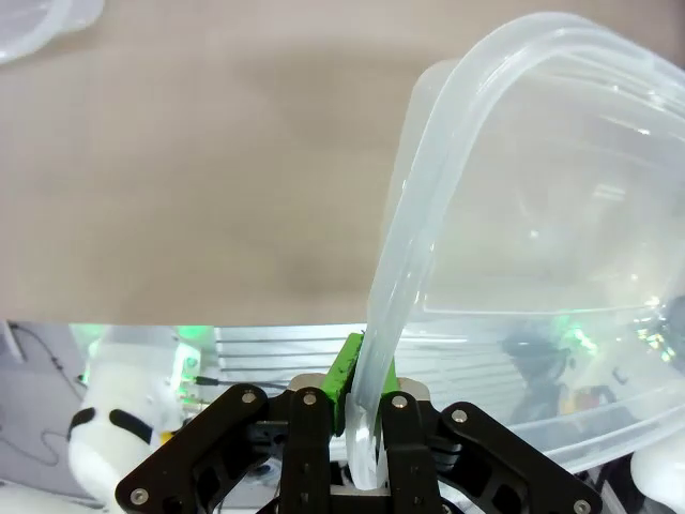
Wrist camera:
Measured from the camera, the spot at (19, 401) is 60.5 in away.
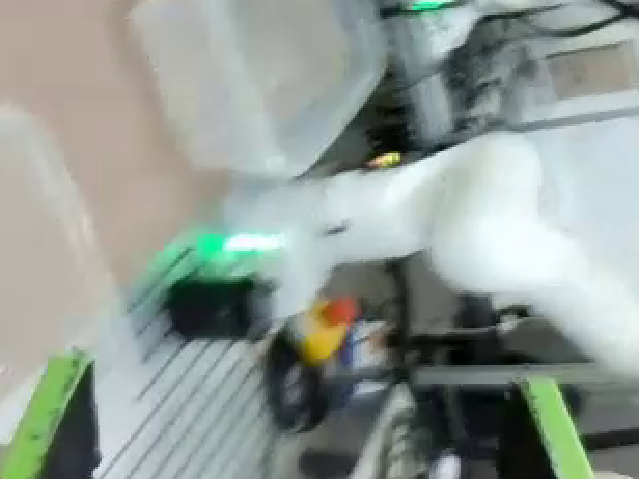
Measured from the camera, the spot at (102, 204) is 23.1 in away.
